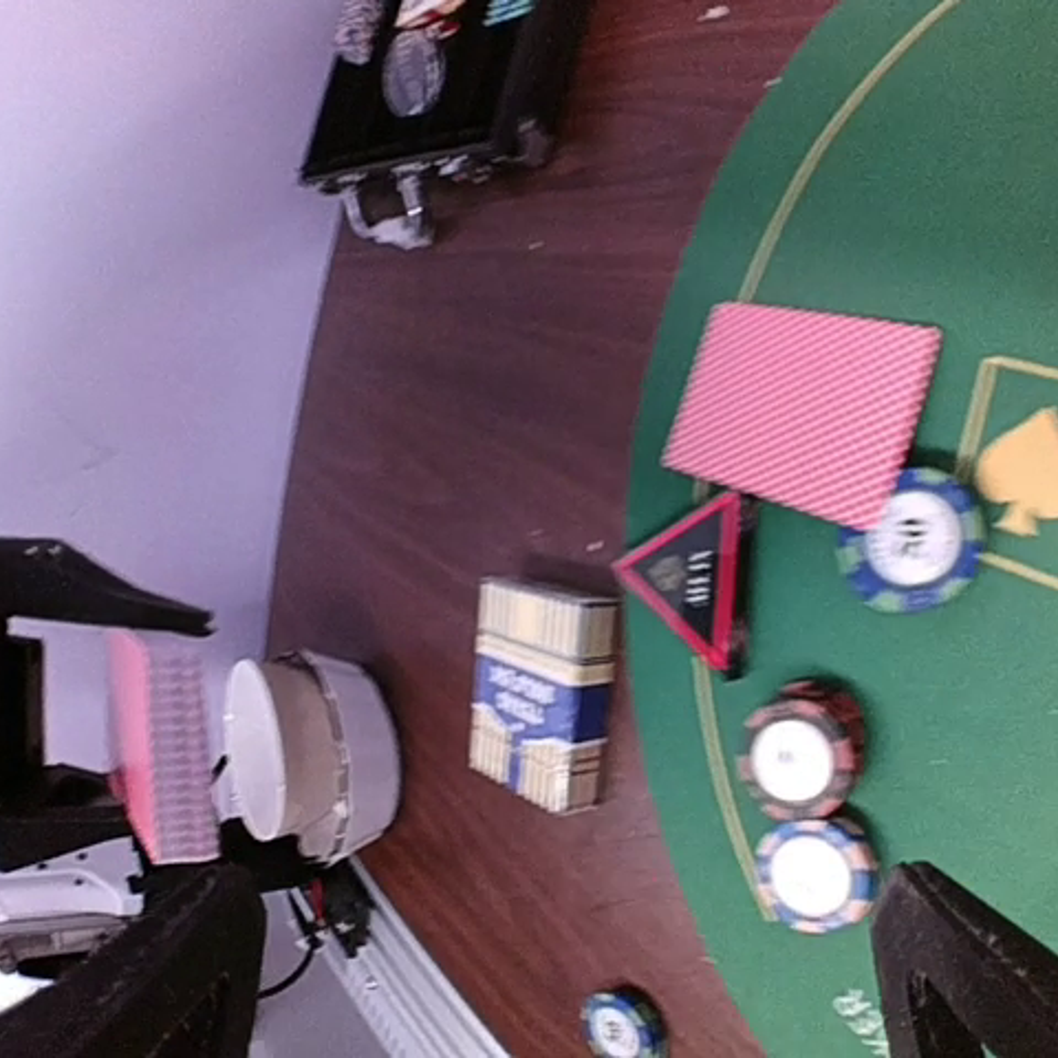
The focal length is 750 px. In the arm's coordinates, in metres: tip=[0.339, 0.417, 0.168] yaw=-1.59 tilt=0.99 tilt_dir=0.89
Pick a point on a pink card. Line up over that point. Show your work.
Pink card: pixel (803, 402)
Going straight down, the gripper lands at: (968, 750)
Gap right in the picture ≈ -0.045 m
Gap up in the picture ≈ 0.108 m
Picture right, in the arm's axes = (cos(yaw), sin(yaw)) = (cos(-1.59), sin(-1.59)) = (-0.019, -1.000)
Picture up, in the arm's axes = (-sin(yaw), cos(yaw)) = (1.000, -0.019)
Move = gap right · picture right + gap up · picture up = -0.045 · (-0.019, -1.000) + 0.108 · (1.000, -0.019) = (0.109, 0.043) m
Target = tip + move = (0.339, 0.417) + (0.109, 0.043) = (0.448, 0.460) m
Distance to move = √(0.109² + 0.043²) = 0.117 m
Lined up before the move (within 0.02 m)? 0.117 ≥ 0.02, so no
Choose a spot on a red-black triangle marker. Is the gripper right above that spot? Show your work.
Red-black triangle marker: pixel (686, 571)
Going straight down, the gripper lands at: (968, 750)
Gap right in the picture ≈ -0.095 m
Gap up in the picture ≈ 0.058 m
Picture right, in the arm's axes = (cos(yaw), sin(yaw)) = (cos(-1.59), sin(-1.59)) = (-0.019, -1.000)
Picture up, in the arm's axes = (-sin(yaw), cos(yaw)) = (1.000, -0.019)
Move = gap right · picture right + gap up · picture up = -0.095 · (-0.019, -1.000) + 0.058 · (1.000, -0.019) = (0.060, 0.094) m
Target = tip + move = (0.339, 0.417) + (0.060, 0.094) = (0.399, 0.511) m
Distance to move = √(0.060² + 0.094²) = 0.112 m
Lined up (within 0.02 m)? 0.112 ≥ 0.02, so no
